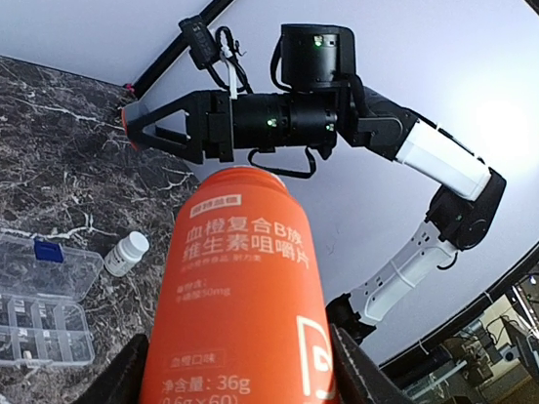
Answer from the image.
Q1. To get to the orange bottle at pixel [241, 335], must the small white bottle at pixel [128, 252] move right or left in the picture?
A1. right

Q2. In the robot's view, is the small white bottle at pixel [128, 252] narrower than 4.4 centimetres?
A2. yes

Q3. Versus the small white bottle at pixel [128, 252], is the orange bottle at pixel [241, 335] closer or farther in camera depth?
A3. closer

